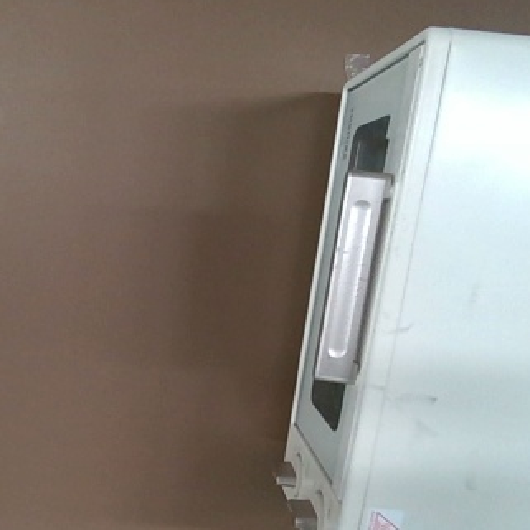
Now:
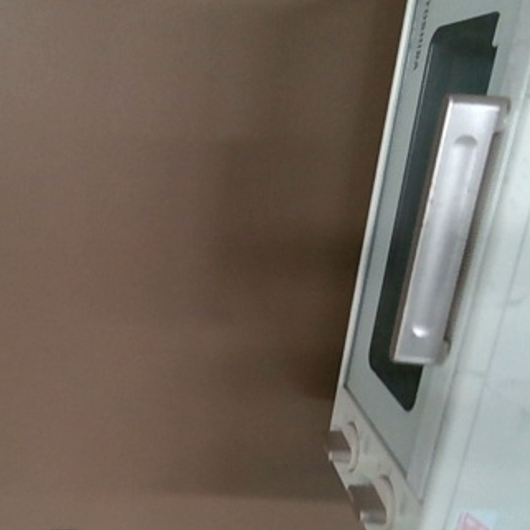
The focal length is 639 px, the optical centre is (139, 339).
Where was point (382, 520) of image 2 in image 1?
[314, 527]
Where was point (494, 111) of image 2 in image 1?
[382, 183]
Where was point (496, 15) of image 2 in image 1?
[388, 117]
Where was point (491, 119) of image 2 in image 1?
[379, 189]
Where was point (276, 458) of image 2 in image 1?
[238, 493]
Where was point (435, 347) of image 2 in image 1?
[347, 368]
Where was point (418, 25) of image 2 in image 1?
[346, 126]
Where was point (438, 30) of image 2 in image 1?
[358, 129]
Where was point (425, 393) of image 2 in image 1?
[344, 411]
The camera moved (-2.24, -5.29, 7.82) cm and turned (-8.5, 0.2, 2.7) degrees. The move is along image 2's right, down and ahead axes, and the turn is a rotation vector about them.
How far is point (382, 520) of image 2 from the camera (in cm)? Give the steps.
In image 1: (314, 527)
Lens distortion: small
Without the rotation = (314, 527) rotated by (8.5, -0.2, -2.7) degrees = (312, 419)
Disparity in y = 419 - 520 = -101 px
Pixels from centre = 419 - 339 = 80 px
Depth = (focal length × move down - pixels from centre × move ahead) / disparity = (639 × (-5.29) - 80 × 7.82) / (-101) = (-3380.31 - 625.6) / (-101) = -4005.91 / (-101) = 39.7 cm
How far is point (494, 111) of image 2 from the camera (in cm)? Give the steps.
In image 1: (382, 183)
Lens distortion: small
Without the rotation = (382, 183) rotated by (8.5, -0.2, -2.7) degrees = (381, 66)
Disparity in x = 381 - 494 = -113 px
Pixels from centre = 381 - 139 = 242 px
Depth = (focal length × move right - pixels from centre × move ahead) / disparity = (639 × (-2.24) - 242 × 7.82) / (-113) = (-1431.36 - 1892.44) / (-113) = -3323.8 / (-113) = 29.4 cm
